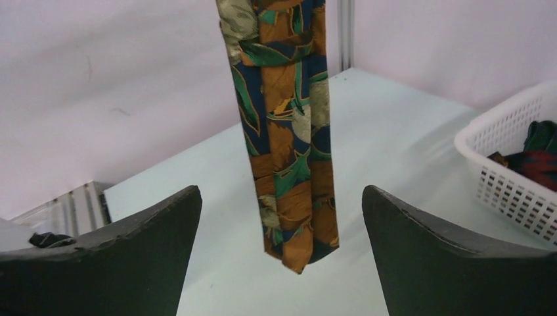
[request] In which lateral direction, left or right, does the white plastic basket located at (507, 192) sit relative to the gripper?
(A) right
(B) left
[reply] A
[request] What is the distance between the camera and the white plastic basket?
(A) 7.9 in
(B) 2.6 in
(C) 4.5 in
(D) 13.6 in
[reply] D
